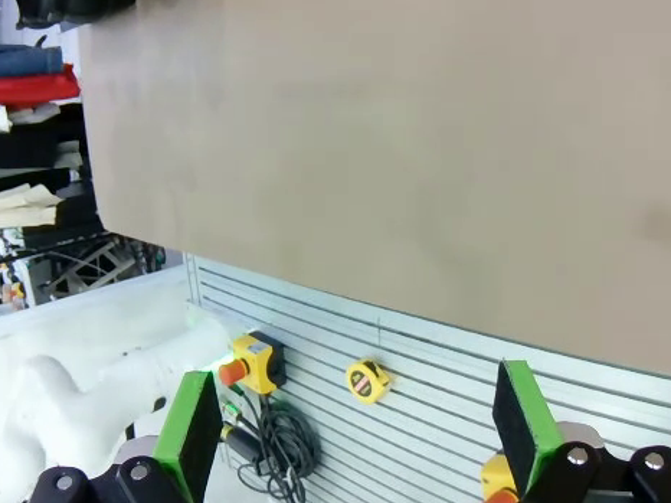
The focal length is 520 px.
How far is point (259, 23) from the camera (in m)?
0.50
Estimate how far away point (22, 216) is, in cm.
157.1
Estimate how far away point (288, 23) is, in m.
0.47
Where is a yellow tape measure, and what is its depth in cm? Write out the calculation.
Pixel: (369, 382)
Endpoints: (350, 364), (381, 395)
Apparent span = √((381 − 350)² + (395 − 364)²) = 44 px
True span ≈ 6.0 cm
Distance = focal length × true span ÷ apparent span = 520 × 6.0 ÷ 44 = 70.9 cm
